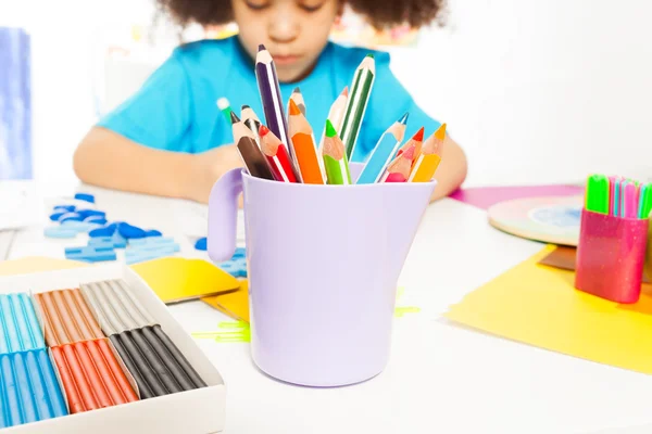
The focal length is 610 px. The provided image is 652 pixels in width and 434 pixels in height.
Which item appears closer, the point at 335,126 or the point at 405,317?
the point at 335,126

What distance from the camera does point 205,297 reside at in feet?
1.26

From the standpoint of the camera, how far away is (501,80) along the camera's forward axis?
5.67ft

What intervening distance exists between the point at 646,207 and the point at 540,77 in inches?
56.7

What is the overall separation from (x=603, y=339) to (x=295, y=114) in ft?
0.72

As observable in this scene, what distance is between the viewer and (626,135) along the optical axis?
1.67 m

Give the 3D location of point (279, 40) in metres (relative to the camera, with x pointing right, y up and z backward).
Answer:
(-0.08, 0.29, -1.01)

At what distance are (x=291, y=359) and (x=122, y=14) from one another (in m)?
1.34

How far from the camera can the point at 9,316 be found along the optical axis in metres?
0.29

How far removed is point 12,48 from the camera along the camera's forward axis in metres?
1.30

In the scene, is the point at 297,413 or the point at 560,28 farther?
the point at 560,28

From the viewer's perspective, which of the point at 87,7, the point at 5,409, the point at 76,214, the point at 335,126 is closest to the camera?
the point at 5,409

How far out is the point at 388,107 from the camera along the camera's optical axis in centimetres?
110

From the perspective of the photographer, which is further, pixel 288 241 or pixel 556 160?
pixel 556 160

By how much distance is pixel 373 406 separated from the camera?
26cm

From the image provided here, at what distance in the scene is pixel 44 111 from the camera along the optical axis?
4.61 feet

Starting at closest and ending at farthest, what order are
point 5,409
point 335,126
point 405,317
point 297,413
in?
point 5,409, point 297,413, point 335,126, point 405,317

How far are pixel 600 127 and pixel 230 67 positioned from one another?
1.11 meters

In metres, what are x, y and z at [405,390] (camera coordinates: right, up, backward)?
(0.04, -0.08, -0.28)

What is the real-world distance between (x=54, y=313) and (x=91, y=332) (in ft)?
0.11

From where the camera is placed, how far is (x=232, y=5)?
3.89 ft

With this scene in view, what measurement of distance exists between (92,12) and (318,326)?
136cm

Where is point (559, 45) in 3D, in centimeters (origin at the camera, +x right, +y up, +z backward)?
(65, 48, -172)
